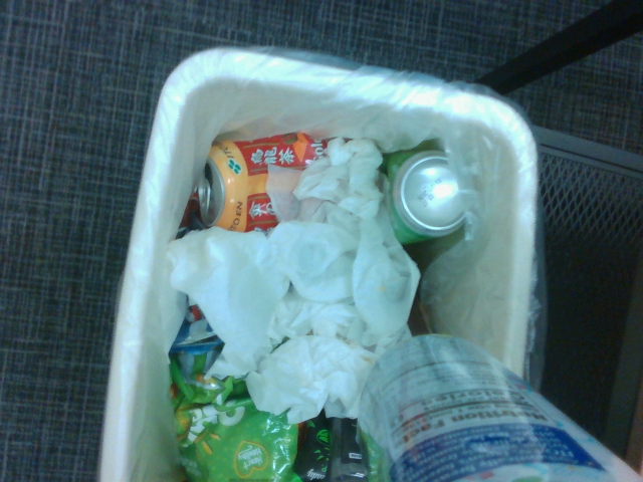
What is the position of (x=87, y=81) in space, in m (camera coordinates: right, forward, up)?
(-0.269, 0.703, 0.175)

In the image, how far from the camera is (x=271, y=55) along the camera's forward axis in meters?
0.361

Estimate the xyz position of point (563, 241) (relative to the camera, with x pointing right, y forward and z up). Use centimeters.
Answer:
(29.9, 76.5, -0.8)

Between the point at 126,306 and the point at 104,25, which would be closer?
the point at 126,306

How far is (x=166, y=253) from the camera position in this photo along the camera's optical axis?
378mm

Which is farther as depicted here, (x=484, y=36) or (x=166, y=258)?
(x=484, y=36)

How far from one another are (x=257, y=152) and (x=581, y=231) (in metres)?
0.495

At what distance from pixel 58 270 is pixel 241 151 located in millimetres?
372

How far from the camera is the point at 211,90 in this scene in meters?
0.358

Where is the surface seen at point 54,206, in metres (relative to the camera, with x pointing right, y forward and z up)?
(-0.306, 0.701, 0.032)

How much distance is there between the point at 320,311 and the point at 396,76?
17.5 centimetres

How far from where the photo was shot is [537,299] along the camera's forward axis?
365 mm

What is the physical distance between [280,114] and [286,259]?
0.342 ft

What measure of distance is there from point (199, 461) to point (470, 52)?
59.1 centimetres

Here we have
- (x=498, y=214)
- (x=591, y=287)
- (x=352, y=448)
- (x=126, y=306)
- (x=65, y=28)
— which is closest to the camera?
(x=126, y=306)

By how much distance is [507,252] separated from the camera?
0.367m

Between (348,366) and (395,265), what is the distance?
0.080m

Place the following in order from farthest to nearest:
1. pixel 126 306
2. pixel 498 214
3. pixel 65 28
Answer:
1. pixel 65 28
2. pixel 498 214
3. pixel 126 306

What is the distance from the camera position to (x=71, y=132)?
0.701m

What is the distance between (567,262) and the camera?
76.8 centimetres

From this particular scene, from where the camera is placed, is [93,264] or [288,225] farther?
[93,264]

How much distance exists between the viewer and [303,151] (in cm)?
45.3

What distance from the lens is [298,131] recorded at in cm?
44.2
